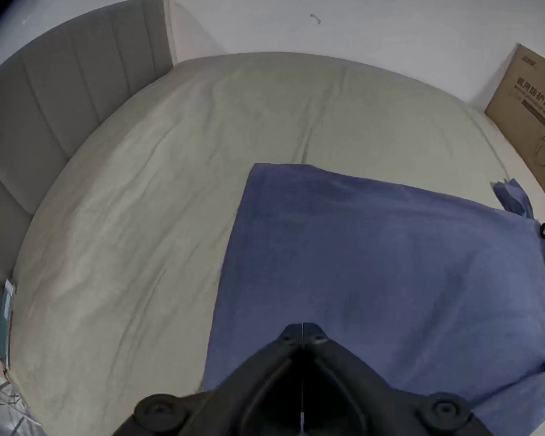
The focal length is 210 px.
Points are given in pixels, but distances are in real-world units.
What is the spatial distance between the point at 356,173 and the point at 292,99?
23.1cm

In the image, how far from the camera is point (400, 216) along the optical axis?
21.4cm

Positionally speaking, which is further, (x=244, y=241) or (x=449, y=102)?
(x=449, y=102)

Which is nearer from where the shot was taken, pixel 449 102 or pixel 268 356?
pixel 268 356

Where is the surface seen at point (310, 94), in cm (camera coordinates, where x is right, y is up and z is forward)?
(7.2, 26.5, 39.6)

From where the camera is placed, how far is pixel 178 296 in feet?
0.557

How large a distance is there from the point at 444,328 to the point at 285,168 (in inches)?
10.15

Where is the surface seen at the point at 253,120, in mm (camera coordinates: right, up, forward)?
(-34, 163, 329)

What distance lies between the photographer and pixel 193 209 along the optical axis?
0.225 metres

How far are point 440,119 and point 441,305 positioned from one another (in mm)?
500

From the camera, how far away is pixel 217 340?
0.149 metres

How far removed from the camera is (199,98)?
1.332 feet

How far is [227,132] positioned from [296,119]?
11.6 centimetres

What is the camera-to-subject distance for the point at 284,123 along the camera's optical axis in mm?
321

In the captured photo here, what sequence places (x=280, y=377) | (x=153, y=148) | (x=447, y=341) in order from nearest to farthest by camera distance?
(x=280, y=377)
(x=447, y=341)
(x=153, y=148)

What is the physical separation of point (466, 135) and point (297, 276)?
0.587m

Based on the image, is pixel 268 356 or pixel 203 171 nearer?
pixel 268 356

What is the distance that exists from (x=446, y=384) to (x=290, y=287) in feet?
0.612

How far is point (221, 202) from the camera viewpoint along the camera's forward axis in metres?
0.230

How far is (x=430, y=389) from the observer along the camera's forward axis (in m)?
0.104

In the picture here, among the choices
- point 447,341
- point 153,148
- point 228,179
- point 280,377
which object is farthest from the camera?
point 153,148

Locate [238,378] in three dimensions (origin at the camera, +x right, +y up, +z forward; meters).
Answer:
(-0.014, -0.057, 0.060)

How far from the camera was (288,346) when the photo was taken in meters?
0.081
